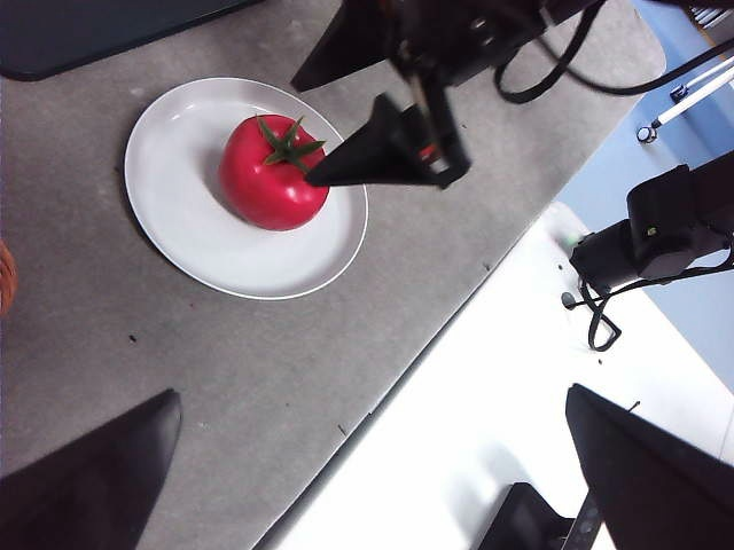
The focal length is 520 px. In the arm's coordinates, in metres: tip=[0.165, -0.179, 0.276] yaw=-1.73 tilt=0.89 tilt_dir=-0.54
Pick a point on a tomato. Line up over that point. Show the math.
Tomato: pixel (270, 175)
Spot straight below the gripper: (210, 483)
Error right in the picture: about 0.005 m
Error up in the picture: about 0.196 m
Picture right, in the arm's axes = (cos(yaw), sin(yaw)) = (cos(-1.73), sin(-1.73)) = (-0.159, -0.987)
Picture up, in the arm's axes = (-sin(yaw), cos(yaw)) = (0.987, -0.159)
Move = error right * picture right + error up * picture up = 0.005 * (-0.159, -0.987) + 0.196 * (0.987, -0.159) = (0.193, -0.036) m
New position = tip + move = (0.165, -0.179) + (0.193, -0.036) = (0.358, -0.215) m
Distance to move = sqrt(0.193^2 + (-0.036)^2) = 0.196 m
Lined up before moving (within 0.02 m)? 0.196 >= 0.02, so no
